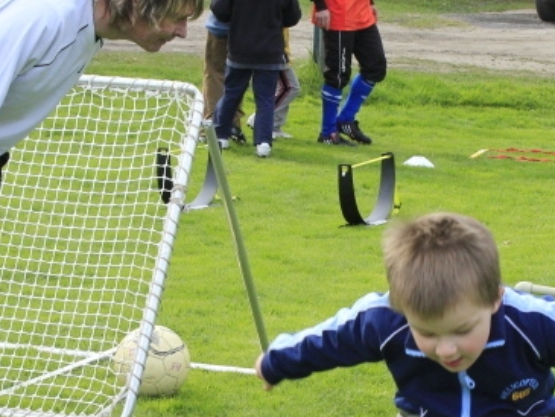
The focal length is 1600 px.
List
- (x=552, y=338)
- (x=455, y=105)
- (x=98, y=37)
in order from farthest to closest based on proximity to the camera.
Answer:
(x=455, y=105)
(x=98, y=37)
(x=552, y=338)

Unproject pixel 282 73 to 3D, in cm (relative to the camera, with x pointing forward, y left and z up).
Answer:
(1299, -4, 107)

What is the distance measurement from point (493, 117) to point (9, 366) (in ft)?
26.4

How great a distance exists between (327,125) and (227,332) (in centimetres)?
559

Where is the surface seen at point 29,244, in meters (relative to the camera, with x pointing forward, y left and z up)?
(9.13, 1.38, -0.20)

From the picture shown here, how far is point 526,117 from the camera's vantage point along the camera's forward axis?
14.4m

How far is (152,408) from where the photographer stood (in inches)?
257

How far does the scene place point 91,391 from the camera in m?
6.78

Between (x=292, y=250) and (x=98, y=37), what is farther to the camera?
(x=292, y=250)

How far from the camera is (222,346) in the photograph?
747 centimetres

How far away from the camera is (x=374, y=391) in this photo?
6.79 metres

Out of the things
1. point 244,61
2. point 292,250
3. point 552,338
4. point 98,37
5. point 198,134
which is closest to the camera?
point 552,338

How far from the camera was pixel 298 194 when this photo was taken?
1105 centimetres

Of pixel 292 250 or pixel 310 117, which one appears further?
pixel 310 117

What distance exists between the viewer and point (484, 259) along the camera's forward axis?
141 inches

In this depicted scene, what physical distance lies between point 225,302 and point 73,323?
0.87 metres

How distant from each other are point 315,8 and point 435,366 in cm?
985

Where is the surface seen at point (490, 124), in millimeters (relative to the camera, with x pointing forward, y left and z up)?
(14216, -1888, 753)

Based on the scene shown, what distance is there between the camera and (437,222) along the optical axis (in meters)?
3.65

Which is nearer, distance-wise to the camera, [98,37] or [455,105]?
[98,37]

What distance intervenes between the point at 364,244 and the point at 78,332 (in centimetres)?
232

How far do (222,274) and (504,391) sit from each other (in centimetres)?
506

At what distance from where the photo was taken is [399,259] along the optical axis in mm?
3603
